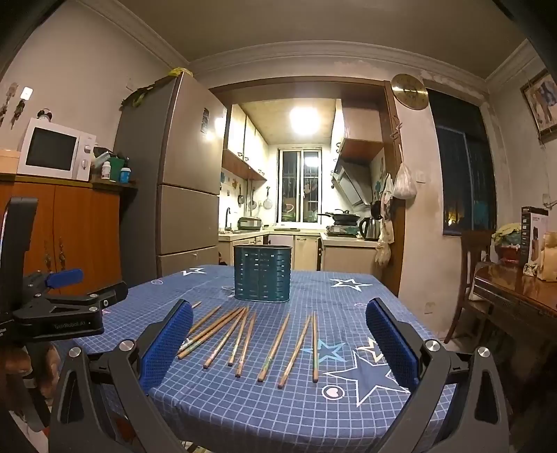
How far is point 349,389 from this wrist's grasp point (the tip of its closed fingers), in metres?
0.190

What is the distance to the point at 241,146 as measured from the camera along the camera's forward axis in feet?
7.737

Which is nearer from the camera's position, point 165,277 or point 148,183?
point 165,277

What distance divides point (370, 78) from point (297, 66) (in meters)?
0.628

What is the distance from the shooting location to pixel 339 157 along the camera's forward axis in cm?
215.2

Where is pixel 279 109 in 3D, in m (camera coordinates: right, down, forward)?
(0.022, -1.587, 2.345)

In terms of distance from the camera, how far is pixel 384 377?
215 mm

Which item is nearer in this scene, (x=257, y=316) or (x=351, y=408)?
(x=351, y=408)

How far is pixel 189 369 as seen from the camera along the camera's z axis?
235 mm

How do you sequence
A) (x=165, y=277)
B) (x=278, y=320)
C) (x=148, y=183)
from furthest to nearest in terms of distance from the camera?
(x=148, y=183), (x=165, y=277), (x=278, y=320)

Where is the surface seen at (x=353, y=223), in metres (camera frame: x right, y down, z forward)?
(0.828, -0.154, 2.252)

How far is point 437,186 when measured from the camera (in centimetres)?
125.8

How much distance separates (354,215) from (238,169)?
1.686m

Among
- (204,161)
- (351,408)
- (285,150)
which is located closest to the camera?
(351,408)

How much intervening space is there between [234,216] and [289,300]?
2.853 m

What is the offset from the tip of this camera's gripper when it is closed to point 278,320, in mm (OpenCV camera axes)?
(0, 135, 290)

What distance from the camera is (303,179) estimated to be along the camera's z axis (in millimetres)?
3710

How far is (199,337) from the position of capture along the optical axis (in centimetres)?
32.4

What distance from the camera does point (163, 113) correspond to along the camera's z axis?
0.912m

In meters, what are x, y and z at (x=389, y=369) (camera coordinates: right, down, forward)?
(0.158, 0.187, 0.231)

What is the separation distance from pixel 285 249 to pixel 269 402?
374 millimetres

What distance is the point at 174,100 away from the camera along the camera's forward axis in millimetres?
884

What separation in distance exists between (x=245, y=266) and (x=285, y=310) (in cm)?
14.9

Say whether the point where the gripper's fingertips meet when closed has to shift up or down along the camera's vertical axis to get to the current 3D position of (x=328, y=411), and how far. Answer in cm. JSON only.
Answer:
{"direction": "down", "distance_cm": 15.2}

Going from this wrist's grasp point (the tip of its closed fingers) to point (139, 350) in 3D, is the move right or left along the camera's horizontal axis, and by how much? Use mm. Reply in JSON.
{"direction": "left", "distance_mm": 57}

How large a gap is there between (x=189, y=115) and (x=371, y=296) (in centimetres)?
124.3

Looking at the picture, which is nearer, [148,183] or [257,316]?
[257,316]
